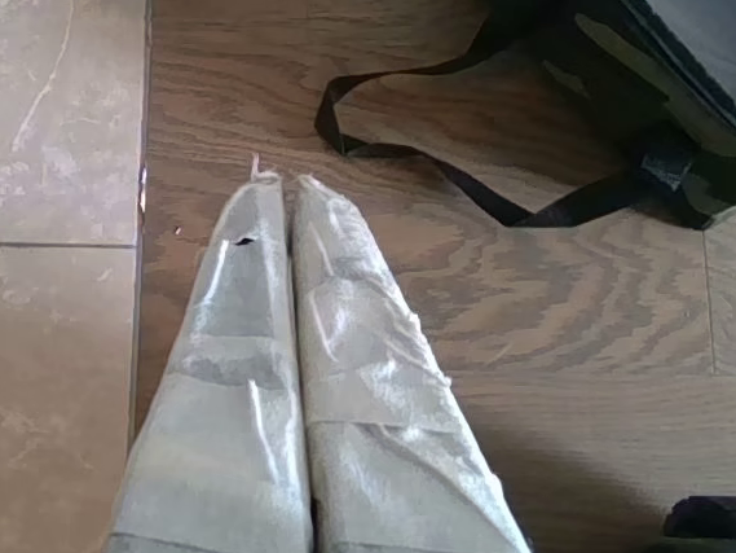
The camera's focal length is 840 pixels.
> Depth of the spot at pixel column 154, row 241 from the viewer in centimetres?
64.2 centimeters.
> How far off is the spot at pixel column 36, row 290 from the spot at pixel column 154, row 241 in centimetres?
9.9 centimeters.
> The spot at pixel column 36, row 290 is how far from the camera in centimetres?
61.8 centimeters.
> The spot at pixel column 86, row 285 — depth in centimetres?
62.6 centimeters.
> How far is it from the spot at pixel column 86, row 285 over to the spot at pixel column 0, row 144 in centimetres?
13.7 centimeters.
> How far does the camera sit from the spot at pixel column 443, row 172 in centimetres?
67.3 centimeters.
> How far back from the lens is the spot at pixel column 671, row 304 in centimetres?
70.2 centimeters.
